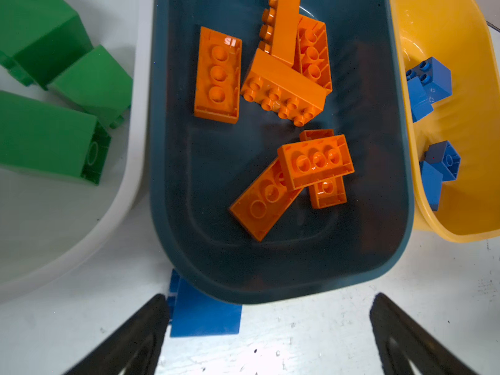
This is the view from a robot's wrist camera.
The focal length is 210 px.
Question: Along the image's horizontal, which way should someone push the blue lego at pixel <443, 157> to move it toward the orange lego at pixel <220, 48>, right or left?
Answer: Left

Question: To switch this shot from landscape to portrait, suppose you rotate it a quarter turn to the right, clockwise. Would the blue lego at pixel <443, 157> then sit above or below the orange lego at pixel <220, 48>?
Answer: Below

